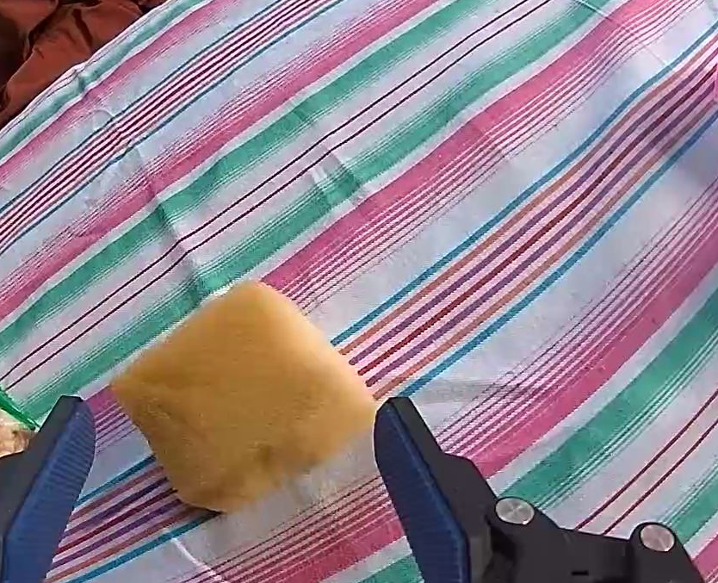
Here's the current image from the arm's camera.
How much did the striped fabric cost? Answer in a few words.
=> Can't tell from the photo.
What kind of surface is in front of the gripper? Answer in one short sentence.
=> It is a cloth with colourful stripes on a white background.
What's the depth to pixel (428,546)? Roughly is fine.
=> 9 centimetres
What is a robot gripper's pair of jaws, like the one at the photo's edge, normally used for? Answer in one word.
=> Grasping
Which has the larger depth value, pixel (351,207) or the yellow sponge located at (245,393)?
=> Pixel (351,207)
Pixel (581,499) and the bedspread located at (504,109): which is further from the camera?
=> The bedspread located at (504,109)
